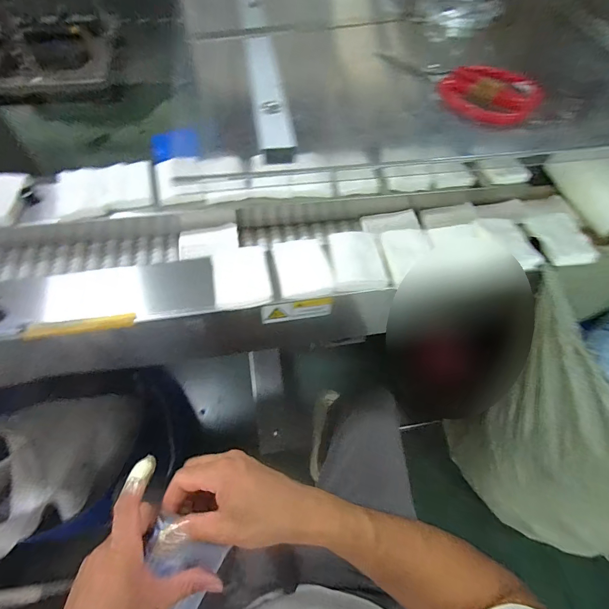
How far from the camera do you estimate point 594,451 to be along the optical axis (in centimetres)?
62.5

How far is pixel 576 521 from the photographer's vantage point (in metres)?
0.819

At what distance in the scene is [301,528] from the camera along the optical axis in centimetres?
32.2

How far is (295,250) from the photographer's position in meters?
0.532

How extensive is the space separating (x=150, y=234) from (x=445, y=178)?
0.551 meters

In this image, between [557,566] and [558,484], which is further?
[557,566]

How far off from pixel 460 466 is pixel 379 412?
61.3 cm

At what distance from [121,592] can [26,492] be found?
449 mm

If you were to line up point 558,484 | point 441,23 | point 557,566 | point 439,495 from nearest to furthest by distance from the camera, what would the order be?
point 441,23
point 558,484
point 557,566
point 439,495

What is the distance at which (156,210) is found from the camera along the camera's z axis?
1.963ft

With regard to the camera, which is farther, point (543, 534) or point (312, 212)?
point (543, 534)

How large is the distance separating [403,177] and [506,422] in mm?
593

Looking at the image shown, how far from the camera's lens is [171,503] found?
34.6 centimetres

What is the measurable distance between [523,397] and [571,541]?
0.499 metres

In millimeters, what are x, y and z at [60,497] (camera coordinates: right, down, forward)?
(-501, 396, 711)

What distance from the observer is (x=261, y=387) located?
1.237m

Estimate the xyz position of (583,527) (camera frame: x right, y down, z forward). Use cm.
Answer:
(66.3, 53.0, 82.5)

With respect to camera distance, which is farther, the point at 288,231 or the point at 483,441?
the point at 483,441

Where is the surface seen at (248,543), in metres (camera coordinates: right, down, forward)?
(-0.051, 0.219, 0.318)

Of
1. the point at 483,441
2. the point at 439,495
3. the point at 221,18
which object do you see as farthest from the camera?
the point at 439,495

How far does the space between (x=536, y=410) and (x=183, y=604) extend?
679mm

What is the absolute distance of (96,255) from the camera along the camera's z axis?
610 millimetres

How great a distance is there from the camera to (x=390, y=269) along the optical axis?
51.6 cm
